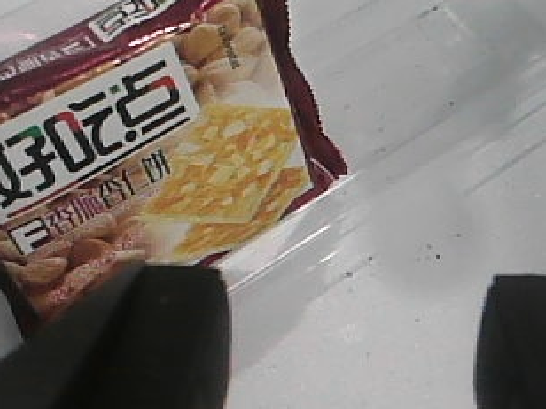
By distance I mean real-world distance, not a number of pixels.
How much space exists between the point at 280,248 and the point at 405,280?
5.8 centimetres

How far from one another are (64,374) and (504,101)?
1.212ft

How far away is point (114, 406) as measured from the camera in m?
0.092

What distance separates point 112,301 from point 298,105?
0.252 m

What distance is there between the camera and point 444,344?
37.1cm

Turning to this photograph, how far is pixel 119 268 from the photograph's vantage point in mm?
341

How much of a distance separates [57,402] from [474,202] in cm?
33.7

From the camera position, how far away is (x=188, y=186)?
0.340 metres

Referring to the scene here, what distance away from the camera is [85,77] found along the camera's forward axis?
293mm

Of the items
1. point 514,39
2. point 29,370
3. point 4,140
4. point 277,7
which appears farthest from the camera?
point 514,39

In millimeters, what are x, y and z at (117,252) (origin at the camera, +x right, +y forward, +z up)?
(-58, 339, -18)

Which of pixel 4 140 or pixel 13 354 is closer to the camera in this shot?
pixel 13 354

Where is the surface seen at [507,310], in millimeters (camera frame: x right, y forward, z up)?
(28, 105, -13)

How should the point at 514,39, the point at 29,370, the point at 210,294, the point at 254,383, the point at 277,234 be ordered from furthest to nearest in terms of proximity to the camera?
the point at 514,39 → the point at 277,234 → the point at 254,383 → the point at 210,294 → the point at 29,370

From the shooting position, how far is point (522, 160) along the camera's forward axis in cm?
41.0

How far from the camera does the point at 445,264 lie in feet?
1.273

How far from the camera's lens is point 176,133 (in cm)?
32.2

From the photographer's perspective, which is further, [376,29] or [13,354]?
[376,29]

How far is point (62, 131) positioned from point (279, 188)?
0.337 ft

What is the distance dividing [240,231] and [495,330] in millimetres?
269

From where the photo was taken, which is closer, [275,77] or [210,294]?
[210,294]

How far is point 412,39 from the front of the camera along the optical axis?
1.477 ft

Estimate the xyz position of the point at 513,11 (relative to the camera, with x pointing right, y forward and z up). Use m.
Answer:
(0.129, 0.453, 0.104)
